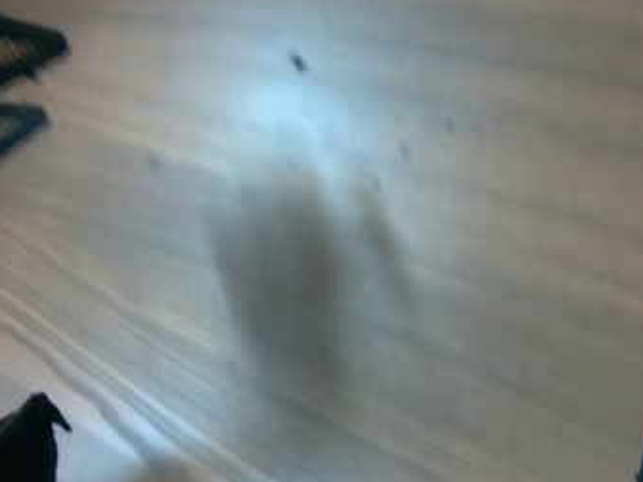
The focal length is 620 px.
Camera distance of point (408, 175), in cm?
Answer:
49.9 cm
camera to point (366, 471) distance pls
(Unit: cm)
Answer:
47.8 cm
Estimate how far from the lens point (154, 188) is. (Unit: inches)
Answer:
24.3 in
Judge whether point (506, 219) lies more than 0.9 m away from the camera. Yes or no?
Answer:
no
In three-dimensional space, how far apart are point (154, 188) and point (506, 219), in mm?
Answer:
343 mm
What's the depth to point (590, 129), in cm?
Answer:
44.1 cm
